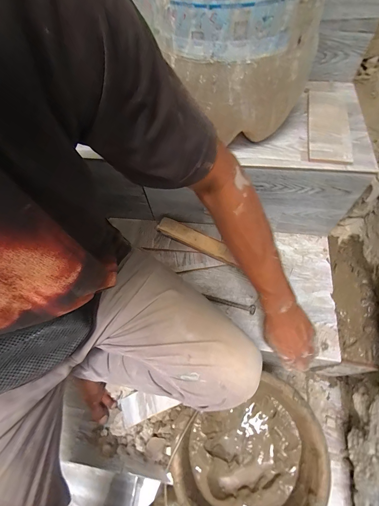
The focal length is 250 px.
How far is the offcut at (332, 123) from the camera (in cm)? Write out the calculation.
Opposite edges: (330, 91), (330, 163)
Real size ≈ 12.7 cm
Size in the image = 163 − 91 = 72 px
Distance = focal length × real size ÷ size in the image = 250 × 12.7 ÷ 72 = 44.1 cm
